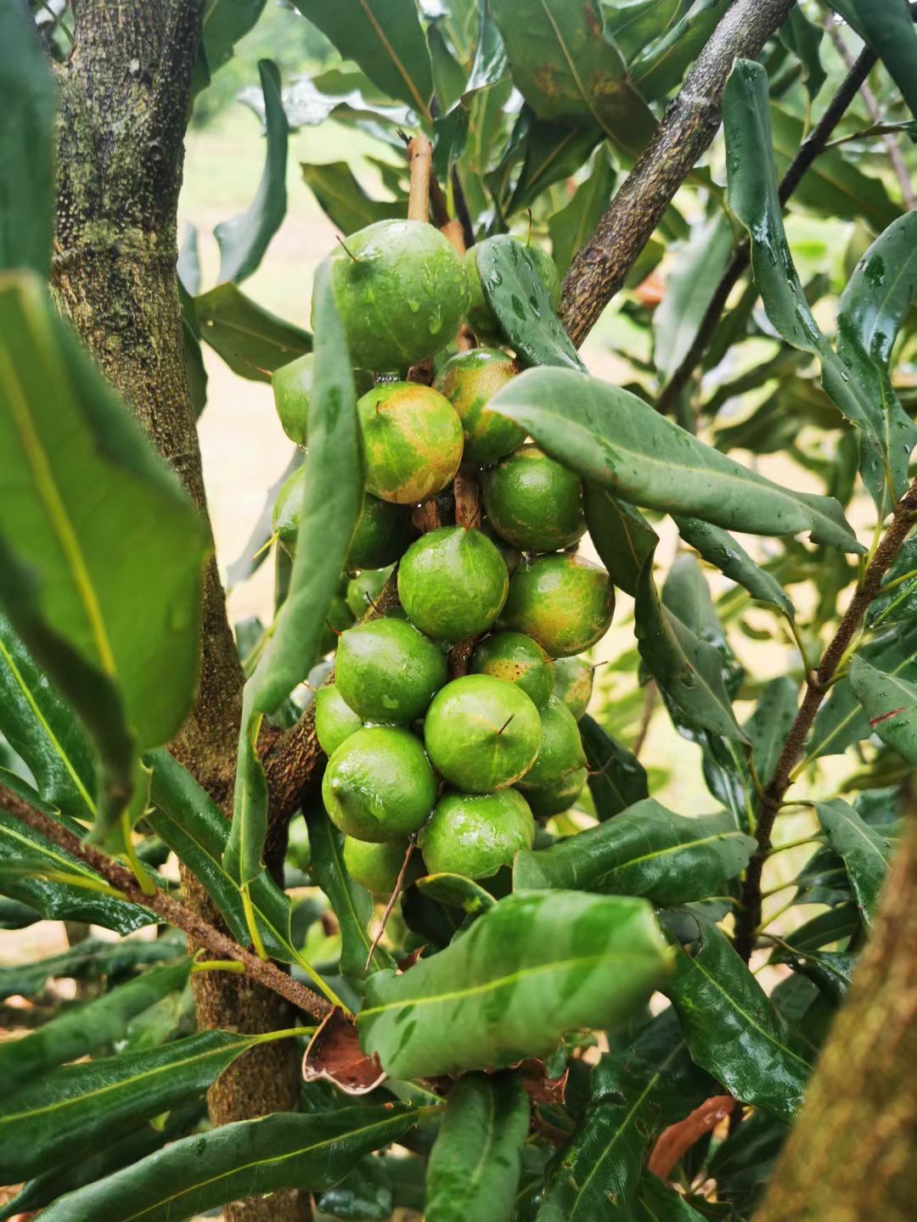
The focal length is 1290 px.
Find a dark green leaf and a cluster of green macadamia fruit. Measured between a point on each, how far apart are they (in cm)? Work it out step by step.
Dark green leaf: at (658, 457), depth ≈ 29.1 cm
Cluster of green macadamia fruit: at (445, 583), depth ≈ 31.2 cm
Difference in the image plane ≈ 5.6 cm
Depth difference = 31.2 - 29.1 = 2.1 cm
Total distance = √(difference in the image plane² + depth difference²) = √(5.6² + 2.1²) = 6.0 cm
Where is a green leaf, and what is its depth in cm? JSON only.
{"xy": [307, 574], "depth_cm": 25.0}
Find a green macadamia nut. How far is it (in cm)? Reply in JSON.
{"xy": [399, 294], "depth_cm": 30.8}
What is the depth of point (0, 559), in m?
0.211
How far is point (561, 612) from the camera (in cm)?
33.4
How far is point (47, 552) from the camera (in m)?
0.216
